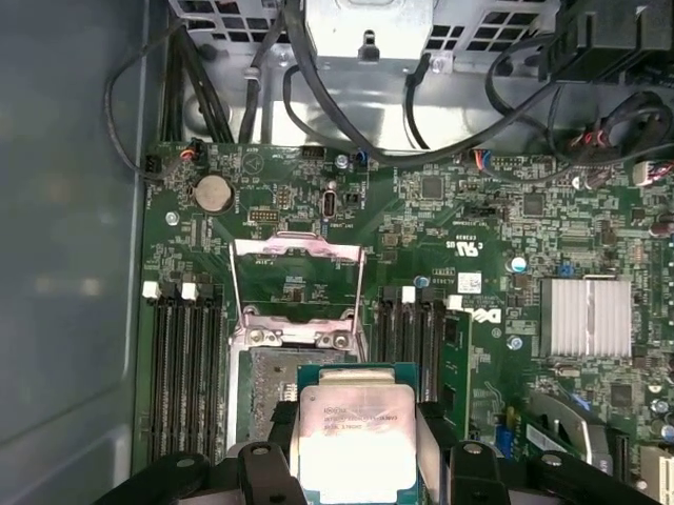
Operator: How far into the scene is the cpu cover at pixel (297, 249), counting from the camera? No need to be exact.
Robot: 23 centimeters
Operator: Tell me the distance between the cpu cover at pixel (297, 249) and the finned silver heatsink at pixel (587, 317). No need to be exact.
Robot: 16 centimeters
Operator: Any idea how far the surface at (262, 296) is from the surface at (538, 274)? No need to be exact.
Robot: 16 centimeters
